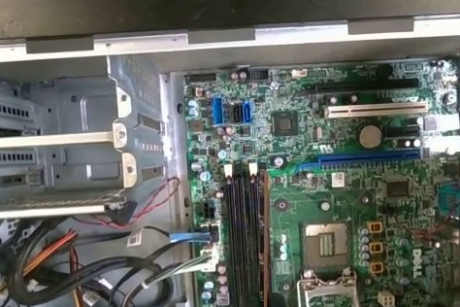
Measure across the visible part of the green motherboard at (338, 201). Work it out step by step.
Real span ≈ 22.1 cm
Edges: (192, 207), (437, 197)
Span in pixels = √((437 − 192)² + (207 − 197)²) = 245 px
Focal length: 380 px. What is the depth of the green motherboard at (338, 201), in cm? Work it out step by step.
Depth = focal length × real span ÷ span in pixels = 380 × 22.1 ÷ 245 = 34.3 cm
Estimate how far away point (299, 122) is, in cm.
33.5
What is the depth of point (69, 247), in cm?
33.4
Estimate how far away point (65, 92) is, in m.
0.341
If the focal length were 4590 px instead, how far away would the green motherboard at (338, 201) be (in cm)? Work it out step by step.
Depth = focal length × real span ÷ span in pixels = 4590 × 22.1 ÷ 245 = 414.0 cm
